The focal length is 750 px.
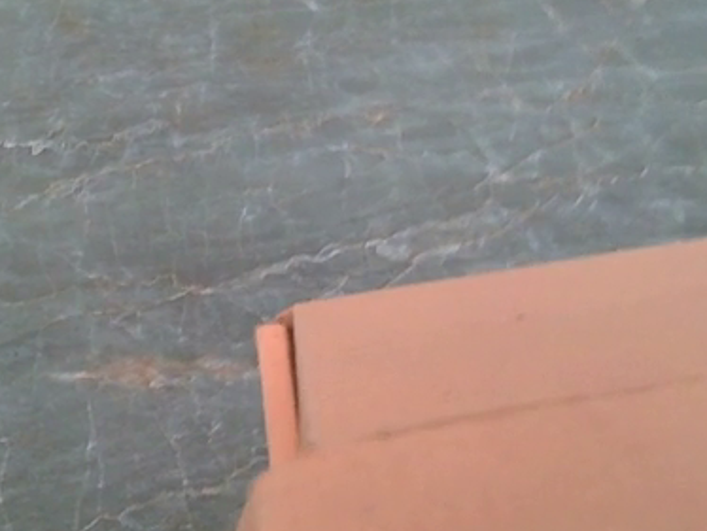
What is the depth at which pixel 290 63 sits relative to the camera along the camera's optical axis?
305 mm

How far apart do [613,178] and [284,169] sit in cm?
10.5

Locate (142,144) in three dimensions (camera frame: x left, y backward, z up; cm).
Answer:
(7.7, -27.1, 4.4)

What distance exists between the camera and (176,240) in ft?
0.759

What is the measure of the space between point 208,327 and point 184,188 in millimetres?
66

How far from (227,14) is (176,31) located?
25 millimetres

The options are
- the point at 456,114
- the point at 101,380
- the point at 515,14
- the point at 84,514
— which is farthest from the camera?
the point at 515,14

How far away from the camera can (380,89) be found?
0.286 m

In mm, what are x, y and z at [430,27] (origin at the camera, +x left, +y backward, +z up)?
(-31, -317, 97)

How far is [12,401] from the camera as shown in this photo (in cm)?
18.9

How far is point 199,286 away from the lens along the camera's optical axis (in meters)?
0.216

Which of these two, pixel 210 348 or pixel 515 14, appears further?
pixel 515 14

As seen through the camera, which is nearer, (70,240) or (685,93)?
(70,240)

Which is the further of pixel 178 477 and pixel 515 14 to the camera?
pixel 515 14

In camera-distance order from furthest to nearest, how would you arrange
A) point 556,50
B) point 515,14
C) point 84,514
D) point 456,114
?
point 515,14, point 556,50, point 456,114, point 84,514

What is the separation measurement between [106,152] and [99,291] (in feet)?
0.239

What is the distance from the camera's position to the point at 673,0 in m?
0.318

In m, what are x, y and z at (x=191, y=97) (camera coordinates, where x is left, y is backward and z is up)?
(0.063, -0.292, 0.065)

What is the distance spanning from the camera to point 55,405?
0.615 feet

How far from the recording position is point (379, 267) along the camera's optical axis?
0.218 m

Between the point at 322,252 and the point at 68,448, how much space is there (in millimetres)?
91

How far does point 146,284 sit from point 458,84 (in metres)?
0.140

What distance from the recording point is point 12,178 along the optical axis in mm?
261
